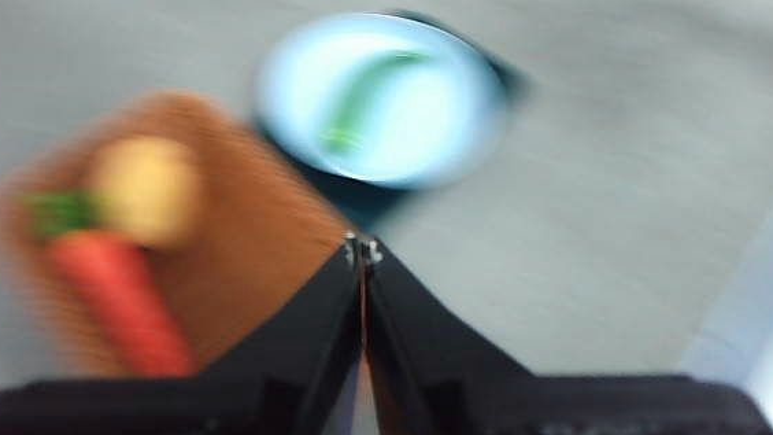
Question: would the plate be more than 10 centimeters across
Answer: yes

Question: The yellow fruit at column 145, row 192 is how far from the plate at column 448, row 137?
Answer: 27.0 centimeters

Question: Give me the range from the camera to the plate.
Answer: 58.0 centimeters

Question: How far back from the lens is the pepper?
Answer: 61.1 centimeters

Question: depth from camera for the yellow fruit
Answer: 47.3 centimeters

